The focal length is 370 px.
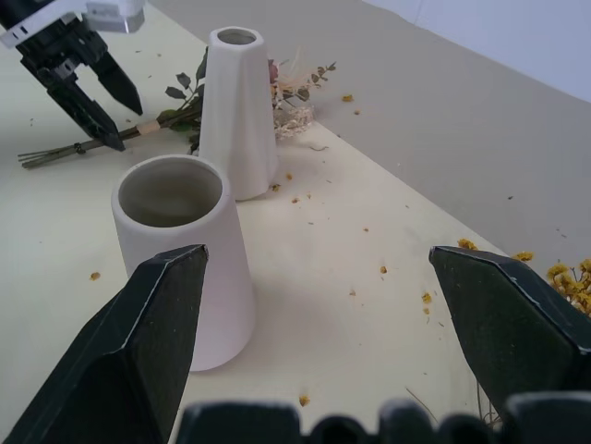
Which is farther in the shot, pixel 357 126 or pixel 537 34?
pixel 537 34

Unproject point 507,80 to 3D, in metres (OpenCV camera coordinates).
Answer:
(0.353, -0.229, 0.587)

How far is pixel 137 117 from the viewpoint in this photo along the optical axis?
0.42 meters

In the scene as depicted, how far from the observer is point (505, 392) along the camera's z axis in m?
0.07

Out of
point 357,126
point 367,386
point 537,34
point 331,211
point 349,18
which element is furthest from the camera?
point 349,18

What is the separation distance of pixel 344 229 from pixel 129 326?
0.977 ft

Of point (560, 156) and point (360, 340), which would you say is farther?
point (560, 156)

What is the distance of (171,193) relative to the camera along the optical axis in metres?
0.21

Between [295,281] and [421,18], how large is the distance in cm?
63.5

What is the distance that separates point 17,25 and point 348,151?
32.4 centimetres

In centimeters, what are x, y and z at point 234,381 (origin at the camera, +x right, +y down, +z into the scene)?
(-3.8, 10.9, 25.0)

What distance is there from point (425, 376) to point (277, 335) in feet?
0.37

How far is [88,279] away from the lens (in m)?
0.29

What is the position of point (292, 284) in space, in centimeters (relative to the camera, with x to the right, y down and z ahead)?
(0.2, 5.2, 30.3)

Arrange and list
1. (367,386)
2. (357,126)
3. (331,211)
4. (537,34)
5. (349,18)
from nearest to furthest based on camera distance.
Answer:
(367,386) → (331,211) → (357,126) → (537,34) → (349,18)

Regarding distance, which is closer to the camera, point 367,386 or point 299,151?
point 367,386

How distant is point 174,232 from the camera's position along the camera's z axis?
16.5 centimetres

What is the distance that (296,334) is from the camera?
0.28 m

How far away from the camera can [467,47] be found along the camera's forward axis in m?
0.66

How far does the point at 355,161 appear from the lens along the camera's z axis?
0.42 metres

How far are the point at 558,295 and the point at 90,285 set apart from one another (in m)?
0.30

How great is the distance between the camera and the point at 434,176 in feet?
1.36

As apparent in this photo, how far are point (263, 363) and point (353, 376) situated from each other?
6.5 cm
